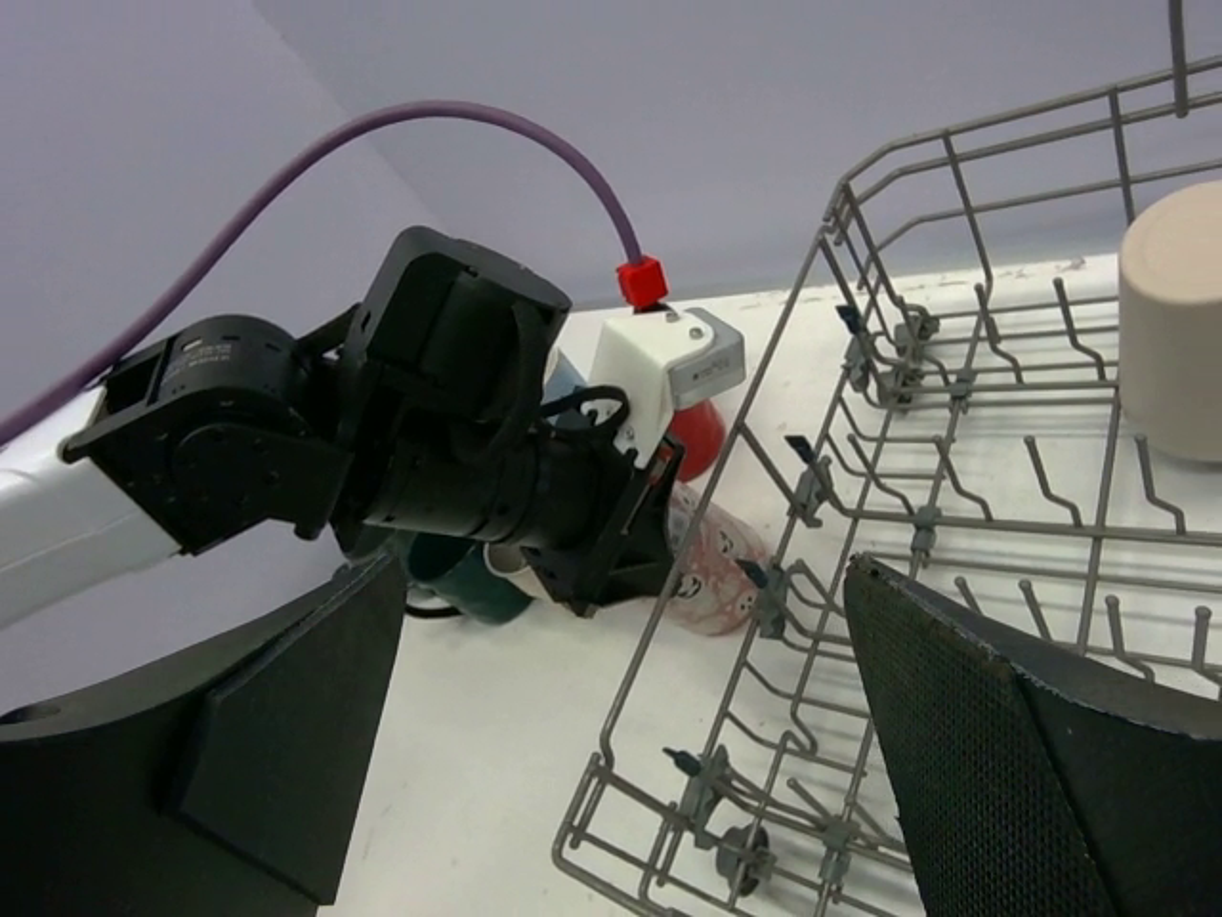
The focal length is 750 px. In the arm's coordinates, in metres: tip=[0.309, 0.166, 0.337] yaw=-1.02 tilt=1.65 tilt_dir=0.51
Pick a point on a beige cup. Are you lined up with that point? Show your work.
Beige cup: at (1175, 316)
Going straight down, the gripper lands: below the image
Gap right in the image ≈ 0.162 m
Gap up in the image ≈ 0.169 m
Image right, in the arm's axes = (cos(yaw), sin(yaw)) = (cos(-1.02), sin(-1.02)) = (0.523, -0.852)
Image up, in the arm's axes = (-sin(yaw), cos(yaw)) = (0.852, 0.523)
Move = gap right × image right + gap up × image up = 0.162 × (0.523, -0.852) + 0.169 × (0.852, 0.523) = (0.229, -0.050) m
New position = tip + move = (0.309, 0.166) + (0.229, -0.050) = (0.538, 0.116) m
Length of the move = √(0.229² + (-0.050)²) = 0.234 m
Lined up (within 0.02 m)? 0.234 ≥ 0.02, so no
